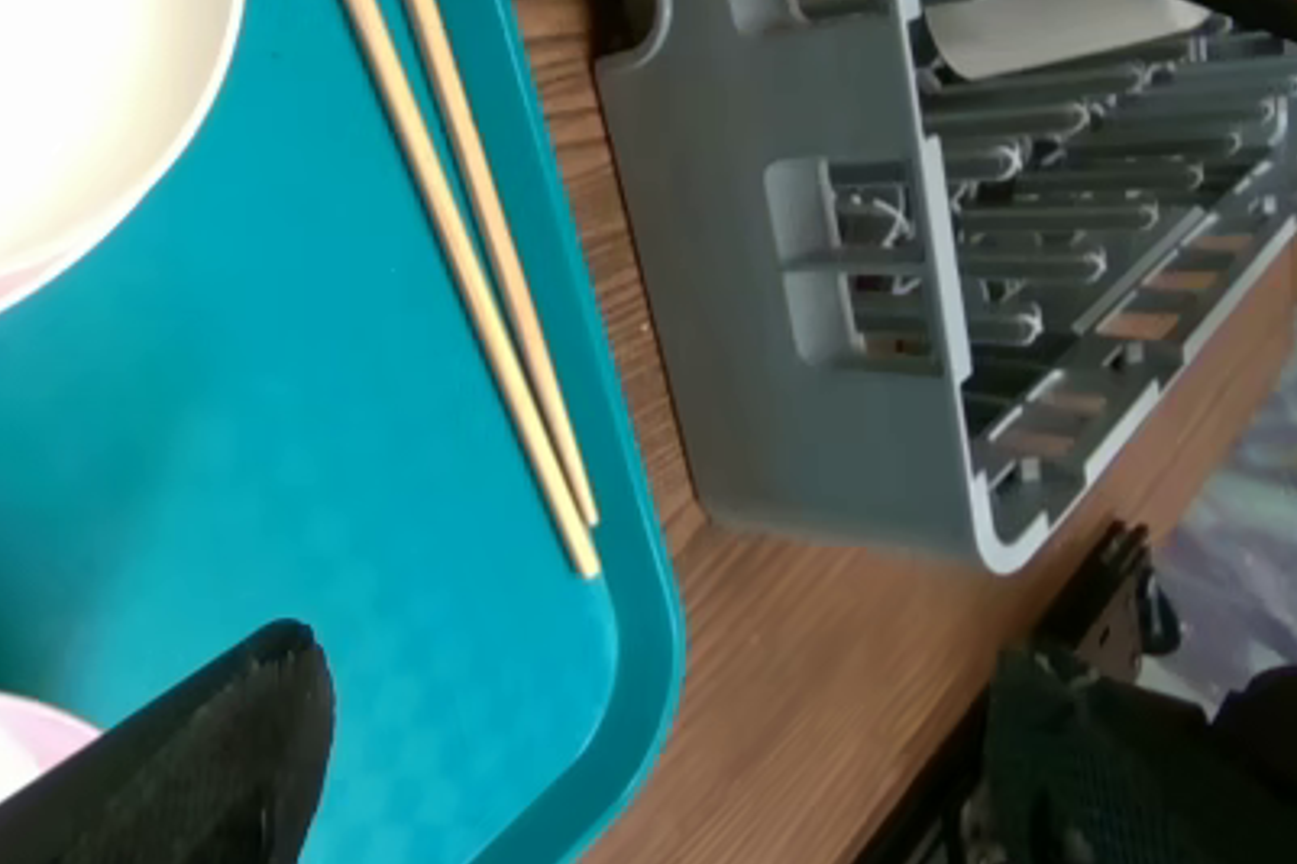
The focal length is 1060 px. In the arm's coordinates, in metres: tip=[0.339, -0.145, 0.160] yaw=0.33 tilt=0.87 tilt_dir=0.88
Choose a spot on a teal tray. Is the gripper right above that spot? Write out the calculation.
Teal tray: pixel (195, 457)
Spot straight below the gripper: (73, 434)
Gap right in the image ~ 0.025 m
Gap up in the image ~ -0.008 m
Image right, in the arm's axes = (cos(yaw), sin(yaw)) = (cos(0.33), sin(0.33)) = (0.946, 0.324)
Image up, in the arm's axes = (-sin(yaw), cos(yaw)) = (-0.324, 0.946)
Move = gap right * image right + gap up * image up = 0.025 * (0.946, 0.324) + (-0.008) * (-0.324, 0.946) = (0.026, 0.001) m
Goal = tip + move = (0.339, -0.145) + (0.026, 0.001) = (0.365, -0.144) m
Length of the move = sqrt(0.026**2 + 0.001**2) = 0.026 m
Lined up (within 0.02 m)? 0.026 >= 0.02, so no
